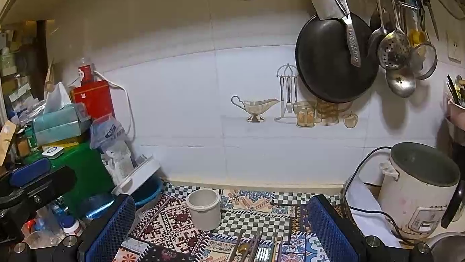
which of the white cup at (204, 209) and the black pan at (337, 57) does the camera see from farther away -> the white cup
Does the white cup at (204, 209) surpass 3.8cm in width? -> yes
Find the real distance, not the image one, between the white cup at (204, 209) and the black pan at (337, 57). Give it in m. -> 0.490m
